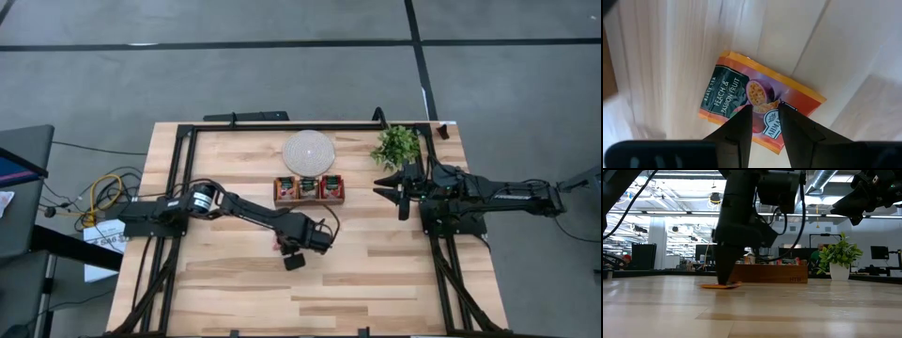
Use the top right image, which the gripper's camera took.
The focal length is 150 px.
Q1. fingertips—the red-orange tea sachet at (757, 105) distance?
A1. Around 13 mm to the red-orange tea sachet at (757, 105).

